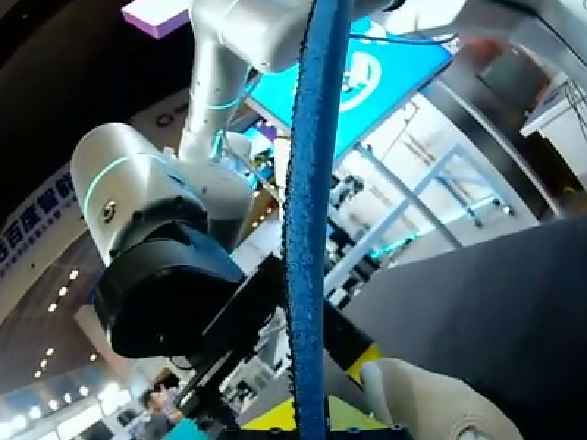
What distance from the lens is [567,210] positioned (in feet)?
4.332

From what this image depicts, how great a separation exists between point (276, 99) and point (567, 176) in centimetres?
189.6

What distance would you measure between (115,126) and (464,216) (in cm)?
352.5

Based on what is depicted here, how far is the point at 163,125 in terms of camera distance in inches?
255.37

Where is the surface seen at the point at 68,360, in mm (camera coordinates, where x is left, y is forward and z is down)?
(4889, 4810, 2638)

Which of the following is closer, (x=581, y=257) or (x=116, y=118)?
(x=581, y=257)

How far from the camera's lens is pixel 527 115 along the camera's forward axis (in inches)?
58.84

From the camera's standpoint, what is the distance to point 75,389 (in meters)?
4.452

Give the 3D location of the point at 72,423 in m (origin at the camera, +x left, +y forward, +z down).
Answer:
(4.343, 3.796, 3.494)

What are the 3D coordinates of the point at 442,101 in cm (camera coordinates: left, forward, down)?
(-88.0, 165.9, -76.5)

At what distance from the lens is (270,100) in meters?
1.568

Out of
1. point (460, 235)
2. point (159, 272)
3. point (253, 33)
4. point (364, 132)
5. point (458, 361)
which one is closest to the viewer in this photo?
point (159, 272)

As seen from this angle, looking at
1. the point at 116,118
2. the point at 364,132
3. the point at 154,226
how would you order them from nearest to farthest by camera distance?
the point at 154,226 < the point at 364,132 < the point at 116,118

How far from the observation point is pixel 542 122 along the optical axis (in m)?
0.733

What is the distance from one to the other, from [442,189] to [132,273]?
340.2cm

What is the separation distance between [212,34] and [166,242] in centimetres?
34.9

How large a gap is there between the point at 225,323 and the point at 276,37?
329 millimetres

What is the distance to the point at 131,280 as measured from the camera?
0.127 metres

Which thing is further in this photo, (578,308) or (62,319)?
(62,319)

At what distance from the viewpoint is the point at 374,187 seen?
3947mm

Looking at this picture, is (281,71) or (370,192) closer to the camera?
(281,71)

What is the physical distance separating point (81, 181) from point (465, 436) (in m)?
0.337

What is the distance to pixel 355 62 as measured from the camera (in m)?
1.544
